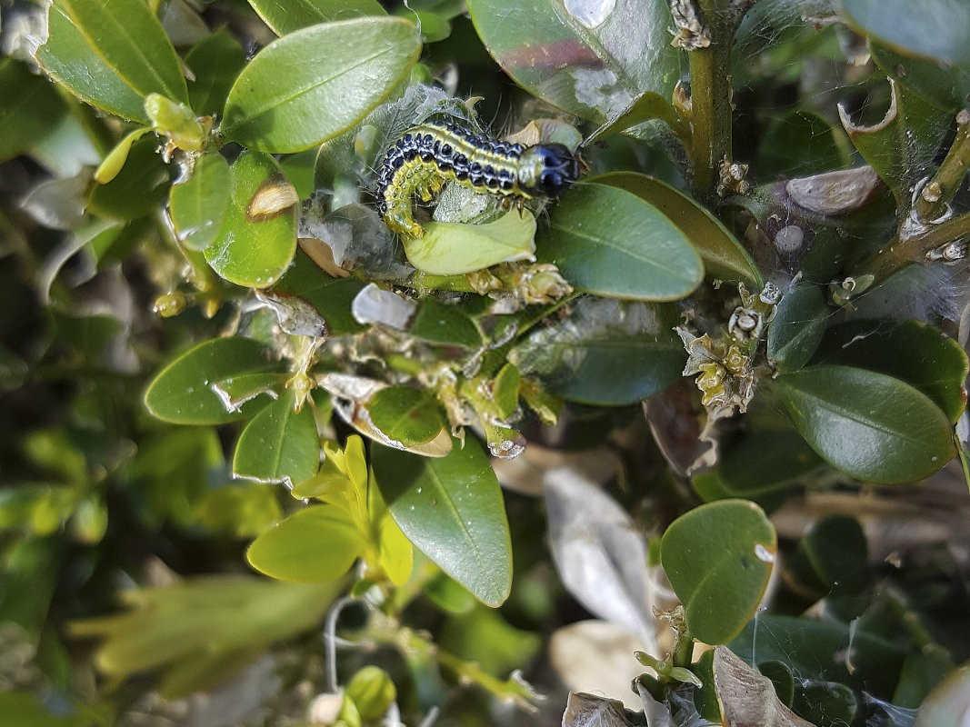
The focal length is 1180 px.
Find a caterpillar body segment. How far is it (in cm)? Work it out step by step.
Location: (465, 169)
Edges: (378, 176), (578, 163)
Size in the image = sqrt((578 - 378)^2 + (176 - 163)^2) = 200 px
True size: about 2.0 cm
Depth = focal length * true size / size in the image = 1180 * 2.0 / 200 = 11.8 cm
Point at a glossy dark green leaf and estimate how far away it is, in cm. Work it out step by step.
Location: (317, 82)
Edges: (222, 132), (416, 31)
Size in the image = sqrt((416 - 222)^2 + (132 - 31)^2) = 219 px
True size: about 2.0 cm
Depth = focal length * true size / size in the image = 1180 * 2.0 / 219 = 10.8 cm
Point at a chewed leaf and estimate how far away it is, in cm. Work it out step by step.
Location: (605, 353)
Edges: (511, 359), (682, 347)
Size in the image = sqrt((682 - 511)^2 + (359 - 347)^2) = 171 px
True size: about 1.8 cm
Depth = focal length * true size / size in the image = 1180 * 1.8 / 171 = 12.4 cm
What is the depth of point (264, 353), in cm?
12.8
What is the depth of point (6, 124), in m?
0.14
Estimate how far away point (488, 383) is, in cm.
11.9
